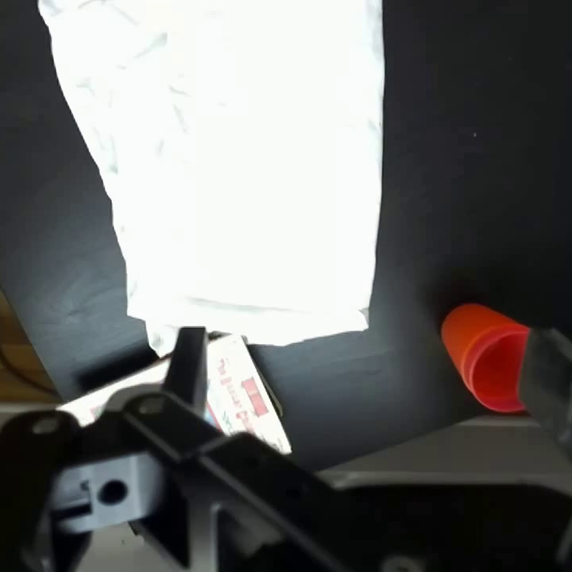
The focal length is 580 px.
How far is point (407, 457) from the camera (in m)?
1.041
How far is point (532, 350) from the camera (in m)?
0.153
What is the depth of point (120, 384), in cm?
58.0
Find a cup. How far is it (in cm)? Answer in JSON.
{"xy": [473, 350], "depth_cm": 52.2}
